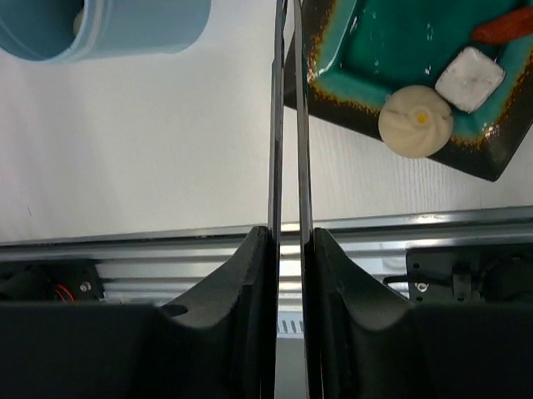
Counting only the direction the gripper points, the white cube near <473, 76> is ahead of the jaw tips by 17.4 cm.
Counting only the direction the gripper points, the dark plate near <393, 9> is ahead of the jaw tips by 23.3 cm.
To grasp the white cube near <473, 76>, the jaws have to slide right.
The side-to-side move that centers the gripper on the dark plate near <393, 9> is 8.2 cm to the right.
